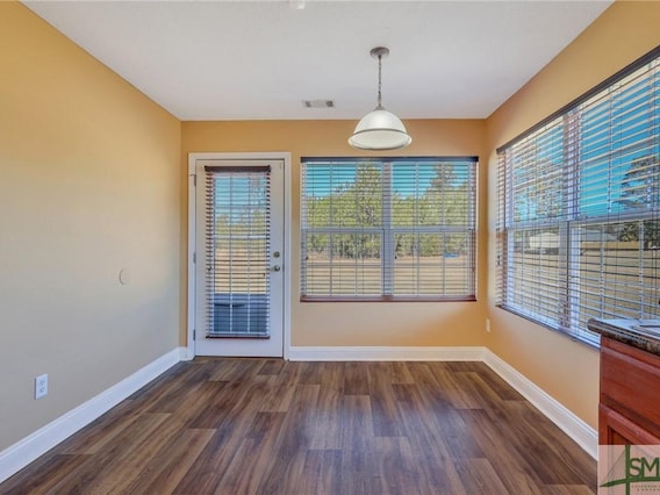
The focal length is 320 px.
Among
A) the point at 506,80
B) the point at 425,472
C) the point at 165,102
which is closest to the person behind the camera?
the point at 425,472

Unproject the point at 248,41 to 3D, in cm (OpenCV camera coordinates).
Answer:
(-53, -134, 213)

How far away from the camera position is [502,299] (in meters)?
3.05

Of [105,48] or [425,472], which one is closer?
[425,472]

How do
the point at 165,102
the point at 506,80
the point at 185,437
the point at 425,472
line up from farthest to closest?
the point at 165,102, the point at 506,80, the point at 185,437, the point at 425,472

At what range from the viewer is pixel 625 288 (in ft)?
5.43

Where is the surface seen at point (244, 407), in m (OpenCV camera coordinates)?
(-0.65, 1.23, 2.52)

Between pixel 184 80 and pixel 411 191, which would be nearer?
pixel 184 80

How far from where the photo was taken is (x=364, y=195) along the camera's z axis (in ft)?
11.3

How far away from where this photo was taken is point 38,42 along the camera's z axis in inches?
78.6

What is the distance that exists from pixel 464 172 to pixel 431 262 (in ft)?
3.32

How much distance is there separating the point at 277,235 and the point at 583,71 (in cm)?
280

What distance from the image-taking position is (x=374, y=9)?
1.82m

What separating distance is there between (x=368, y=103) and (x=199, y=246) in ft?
7.44

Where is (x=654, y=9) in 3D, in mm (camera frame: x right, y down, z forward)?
(1556, -1137, 1478)

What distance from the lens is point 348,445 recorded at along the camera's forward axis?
200 centimetres

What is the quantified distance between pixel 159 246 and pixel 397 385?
257 cm

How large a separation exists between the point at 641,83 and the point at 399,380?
8.61ft

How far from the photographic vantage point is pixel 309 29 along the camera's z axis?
1.99 m

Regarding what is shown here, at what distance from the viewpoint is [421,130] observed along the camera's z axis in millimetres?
3377

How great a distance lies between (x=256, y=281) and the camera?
3.49 meters

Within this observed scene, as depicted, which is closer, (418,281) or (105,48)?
(105,48)

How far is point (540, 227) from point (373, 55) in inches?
70.1
